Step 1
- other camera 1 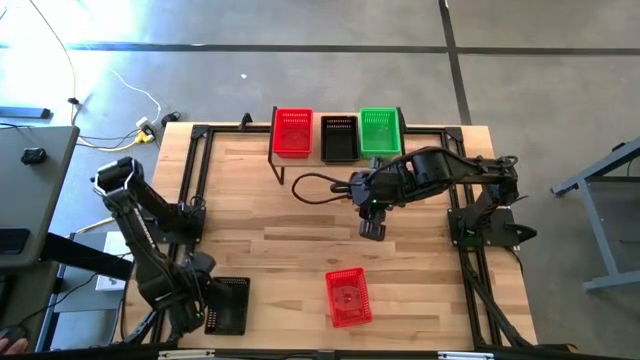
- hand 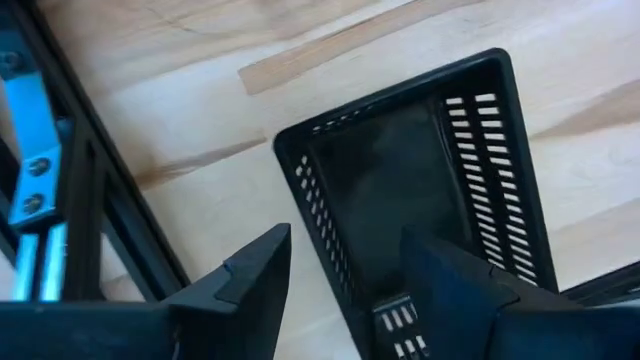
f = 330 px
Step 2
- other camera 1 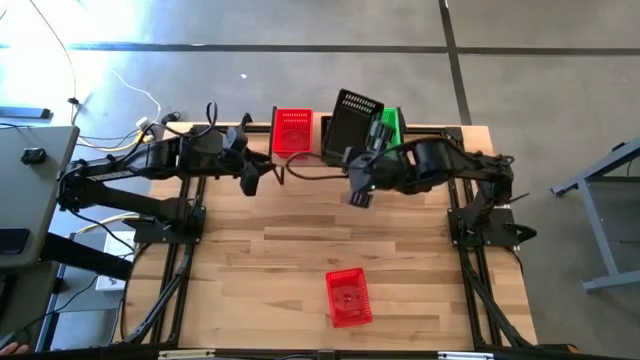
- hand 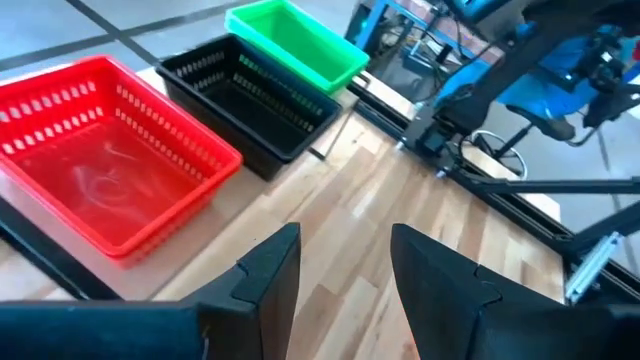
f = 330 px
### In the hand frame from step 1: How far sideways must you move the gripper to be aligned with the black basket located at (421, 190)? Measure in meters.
0.055m to the right.

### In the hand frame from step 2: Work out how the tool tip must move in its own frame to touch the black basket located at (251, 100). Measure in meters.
0.098m to the left, then 0.015m up, then 0.308m forward.

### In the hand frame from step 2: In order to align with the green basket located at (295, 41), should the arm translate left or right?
Left.

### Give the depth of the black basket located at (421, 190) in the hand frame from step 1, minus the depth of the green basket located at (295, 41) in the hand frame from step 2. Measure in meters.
-0.250m.

